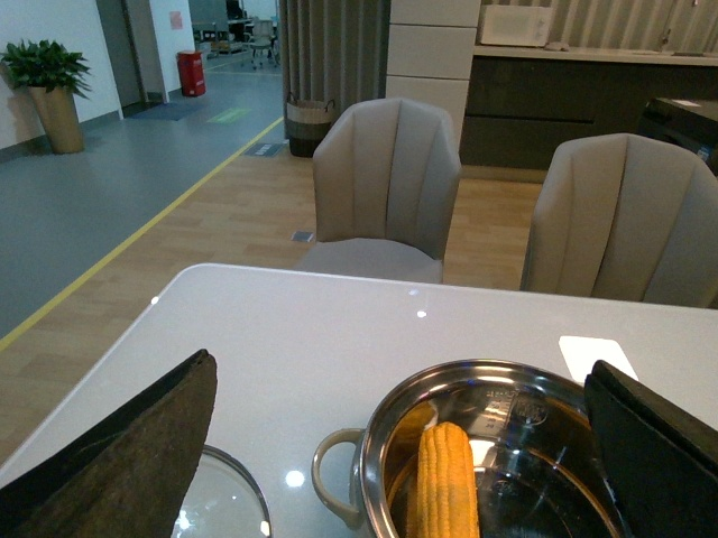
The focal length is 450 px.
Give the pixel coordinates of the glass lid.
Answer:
(223, 498)

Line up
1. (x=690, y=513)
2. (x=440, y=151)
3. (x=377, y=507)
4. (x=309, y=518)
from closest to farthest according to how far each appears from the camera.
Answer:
(x=690, y=513) → (x=377, y=507) → (x=309, y=518) → (x=440, y=151)

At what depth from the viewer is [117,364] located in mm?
613

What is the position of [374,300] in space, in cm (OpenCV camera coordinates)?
(2.7, 4.2, 76.1)

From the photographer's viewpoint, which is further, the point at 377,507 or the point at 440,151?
the point at 440,151

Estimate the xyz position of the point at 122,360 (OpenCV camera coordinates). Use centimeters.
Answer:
(-32.9, 11.8, 62.3)

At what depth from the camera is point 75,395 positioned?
1.853ft

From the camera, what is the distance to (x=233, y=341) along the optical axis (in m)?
0.666

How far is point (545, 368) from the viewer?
63.2 centimetres

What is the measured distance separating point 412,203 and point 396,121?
26.9cm

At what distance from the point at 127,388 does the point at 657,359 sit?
0.745 m

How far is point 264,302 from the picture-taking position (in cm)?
75.1

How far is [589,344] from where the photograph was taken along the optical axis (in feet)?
2.218

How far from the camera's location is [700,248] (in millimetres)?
1041

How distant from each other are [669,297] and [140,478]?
4.419ft

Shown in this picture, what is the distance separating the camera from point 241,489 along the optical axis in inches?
18.02

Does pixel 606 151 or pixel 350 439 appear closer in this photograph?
pixel 350 439

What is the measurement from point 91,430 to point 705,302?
131.5 cm
